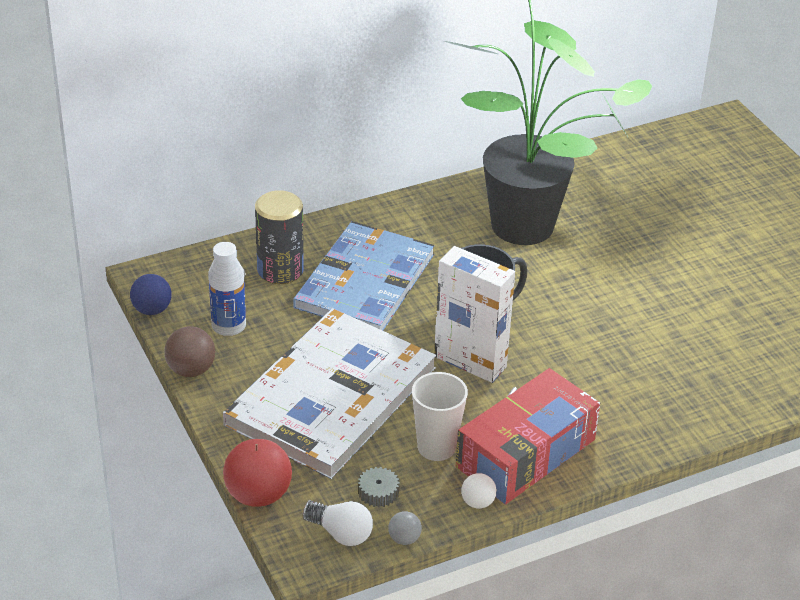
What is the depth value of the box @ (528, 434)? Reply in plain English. The depth at the box @ (528, 434) is 6.9 ft.
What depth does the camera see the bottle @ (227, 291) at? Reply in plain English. Measured from the camera, the bottle @ (227, 291) is 7.5 ft away.
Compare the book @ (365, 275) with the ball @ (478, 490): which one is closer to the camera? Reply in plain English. Between the book @ (365, 275) and the ball @ (478, 490), the one closer to the camera is the ball.
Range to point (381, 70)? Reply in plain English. Point (381, 70) sits 8.5 ft from the camera.
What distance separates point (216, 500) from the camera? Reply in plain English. The distance between the lens and point (216, 500) is 9.9 ft.
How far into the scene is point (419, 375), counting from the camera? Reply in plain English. Point (419, 375) is at a depth of 7.4 ft.
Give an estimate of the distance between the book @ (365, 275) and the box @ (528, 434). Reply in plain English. The direct distance between the book @ (365, 275) and the box @ (528, 434) works out to 1.4 ft.
